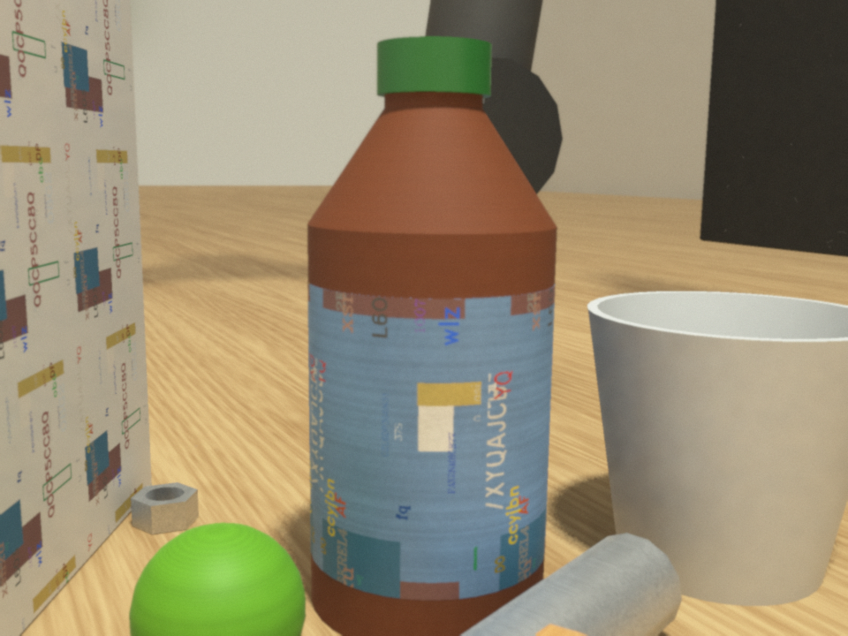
Distance between the nut @ (164, 508) and the bottle @ (428, 359) please
(Unit: cm) Leave out the unit. 13.1
So how far away from us is the nut @ (164, 508) in this picture (cm)? Leave out the unit. 29.0
What's the distance to the cup @ (727, 435) from the camera position (cm)? Leave out the unit. 23.2
Guess how far the point at (549, 171) is from the lens. (Unit: cm) Leave out the unit. 44.9
Estimate depth: the point at (190, 277). (Unit: cm) Leave out the unit. 93.3
The bottle @ (428, 359) is how far from the camera (cm)? Leave out the unit. 20.7
camera to the point at (620, 42) distance pls
(Unit: cm) Leave out the unit. 374.0
